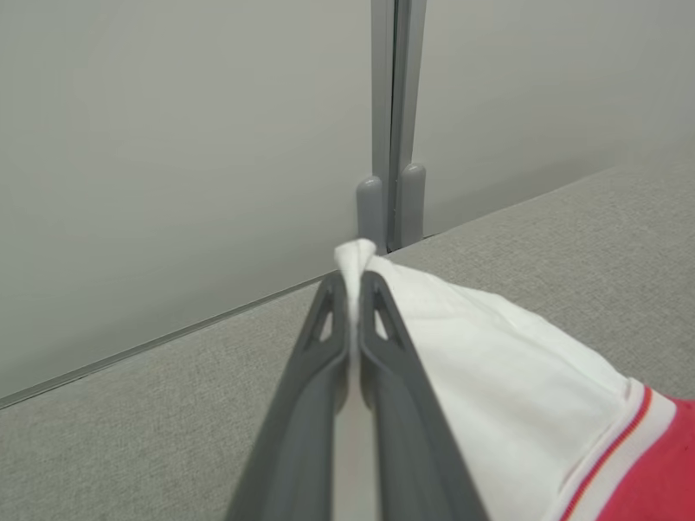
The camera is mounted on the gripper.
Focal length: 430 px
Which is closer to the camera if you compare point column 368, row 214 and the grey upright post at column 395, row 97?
the grey upright post at column 395, row 97
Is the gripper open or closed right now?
Closed, pinching white fabric
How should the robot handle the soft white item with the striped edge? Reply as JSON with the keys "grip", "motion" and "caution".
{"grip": "pinch a fold firmly between the fingertips", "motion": "lift slowly and smoothly", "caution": "avoid snagging or overstretching the cloth"}
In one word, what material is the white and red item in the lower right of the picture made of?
Fabric
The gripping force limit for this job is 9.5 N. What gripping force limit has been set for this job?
9.5 N
